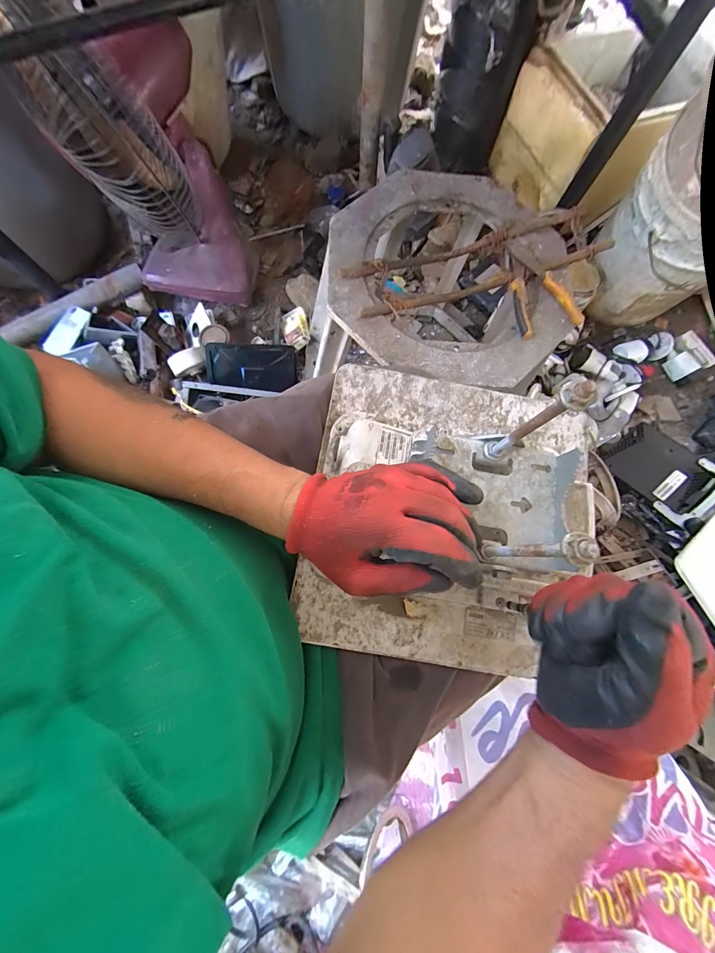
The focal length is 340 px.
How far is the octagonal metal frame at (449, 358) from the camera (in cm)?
54.0
